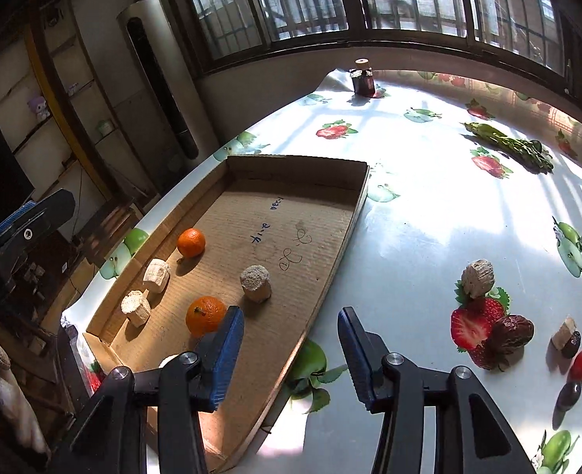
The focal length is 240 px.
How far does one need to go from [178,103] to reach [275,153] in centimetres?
156.7

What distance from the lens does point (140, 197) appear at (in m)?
1.71

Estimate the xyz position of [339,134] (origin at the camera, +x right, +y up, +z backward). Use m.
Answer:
(0.080, 0.169, -0.368)

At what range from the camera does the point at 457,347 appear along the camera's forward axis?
12.9 cm

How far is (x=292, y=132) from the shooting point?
41.8 cm

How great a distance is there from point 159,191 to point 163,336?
6.517 feet

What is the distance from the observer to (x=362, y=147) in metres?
0.33

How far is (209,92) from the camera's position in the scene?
159.7cm

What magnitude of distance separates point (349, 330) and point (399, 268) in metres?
0.12

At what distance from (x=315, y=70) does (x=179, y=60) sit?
3.425ft

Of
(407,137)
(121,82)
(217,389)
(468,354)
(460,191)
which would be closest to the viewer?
(217,389)

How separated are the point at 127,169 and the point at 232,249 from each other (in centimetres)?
186.6

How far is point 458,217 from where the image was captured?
0.20m

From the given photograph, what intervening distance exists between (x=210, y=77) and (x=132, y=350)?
1916 millimetres

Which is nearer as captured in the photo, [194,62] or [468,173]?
[468,173]

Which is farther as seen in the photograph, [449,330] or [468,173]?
[468,173]

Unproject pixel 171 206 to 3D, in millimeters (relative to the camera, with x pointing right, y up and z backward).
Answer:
(-167, 44, -308)

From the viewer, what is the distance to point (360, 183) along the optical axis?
248 mm

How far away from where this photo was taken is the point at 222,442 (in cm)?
11.9

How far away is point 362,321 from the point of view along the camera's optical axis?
16.5 centimetres

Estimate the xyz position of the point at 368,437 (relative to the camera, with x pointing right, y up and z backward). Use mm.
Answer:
(50, -126, -107)

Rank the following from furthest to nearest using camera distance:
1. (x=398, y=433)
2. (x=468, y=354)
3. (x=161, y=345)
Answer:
(x=161, y=345), (x=468, y=354), (x=398, y=433)

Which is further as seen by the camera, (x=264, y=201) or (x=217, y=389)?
(x=264, y=201)
